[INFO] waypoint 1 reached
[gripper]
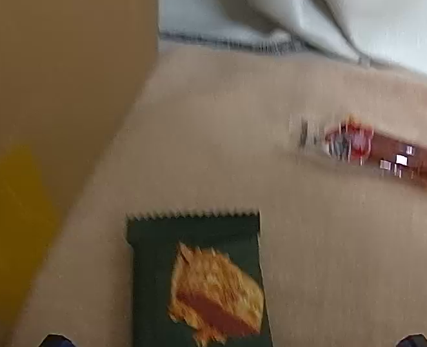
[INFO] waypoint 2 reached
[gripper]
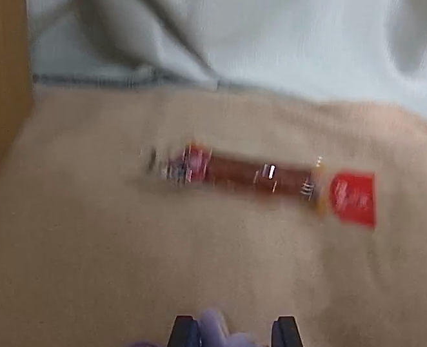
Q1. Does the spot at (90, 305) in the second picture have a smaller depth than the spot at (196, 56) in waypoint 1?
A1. yes

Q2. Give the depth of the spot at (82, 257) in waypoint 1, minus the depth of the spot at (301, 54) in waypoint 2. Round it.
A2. -15cm

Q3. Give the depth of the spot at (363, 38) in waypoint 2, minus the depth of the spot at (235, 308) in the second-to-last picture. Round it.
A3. 18cm

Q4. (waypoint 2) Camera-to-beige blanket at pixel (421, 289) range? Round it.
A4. approx. 18cm

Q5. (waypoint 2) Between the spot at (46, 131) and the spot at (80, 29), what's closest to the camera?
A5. the spot at (46, 131)

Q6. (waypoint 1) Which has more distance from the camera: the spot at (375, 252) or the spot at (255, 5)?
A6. the spot at (255, 5)

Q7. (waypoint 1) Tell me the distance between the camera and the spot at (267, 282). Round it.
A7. approx. 14cm

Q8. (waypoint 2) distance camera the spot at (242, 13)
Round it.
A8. approx. 27cm

